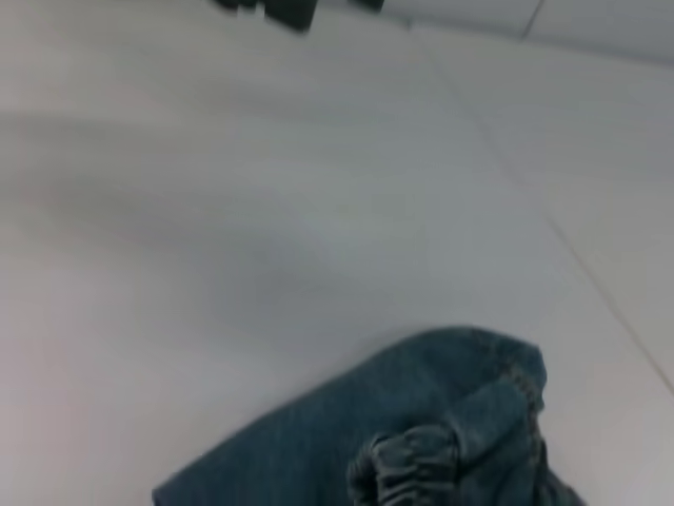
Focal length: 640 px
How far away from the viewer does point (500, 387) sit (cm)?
37.2 centimeters.
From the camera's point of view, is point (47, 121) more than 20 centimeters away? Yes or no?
Yes.
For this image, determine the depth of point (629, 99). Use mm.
902 millimeters.
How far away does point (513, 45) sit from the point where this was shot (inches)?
36.5 inches.
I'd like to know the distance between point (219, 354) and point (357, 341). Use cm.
9.1 centimeters.
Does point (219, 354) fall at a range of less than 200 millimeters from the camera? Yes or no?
No.
